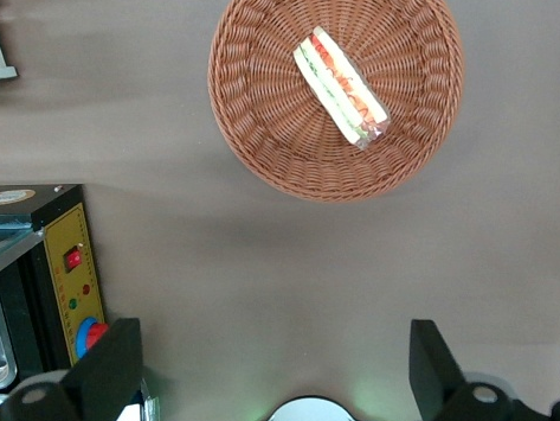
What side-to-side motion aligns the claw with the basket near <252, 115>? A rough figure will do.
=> That's 6 cm left.
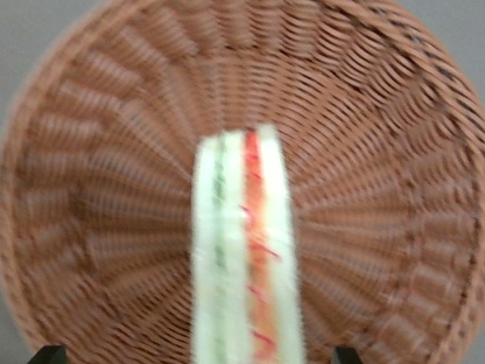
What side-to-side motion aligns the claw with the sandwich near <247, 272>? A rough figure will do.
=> That's 2 cm right.
